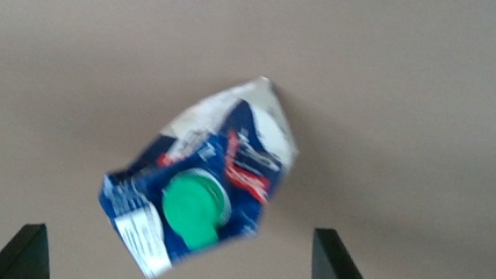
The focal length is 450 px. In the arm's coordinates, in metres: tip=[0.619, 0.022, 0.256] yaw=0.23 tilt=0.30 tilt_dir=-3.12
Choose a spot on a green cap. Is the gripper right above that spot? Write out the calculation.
Green cap: at (194, 200)
Going straight down, the gripper lands at: (238, 175)
Offset right in the image ≈ -0.017 m
Offset up in the image ≈ -0.006 m
Image right, in the arm's axes = (cos(yaw), sin(yaw)) = (cos(0.23), sin(0.23)) = (0.974, 0.228)
Image up, in the arm's axes = (-sin(yaw), cos(yaw)) = (-0.228, 0.974)
Move = offset right × image right + offset up × image up = -0.017 × (0.974, 0.228) + (-0.006) × (-0.228, 0.974) = (-0.015, -0.010) m
Target = tip + move = (0.619, 0.022) + (-0.015, -0.010) = (0.604, 0.012) m
Distance to move = √((-0.015)² + (-0.010)²) = 0.018 m
Lined up (within 0.02 m)? 0.018 < 0.02, so yes
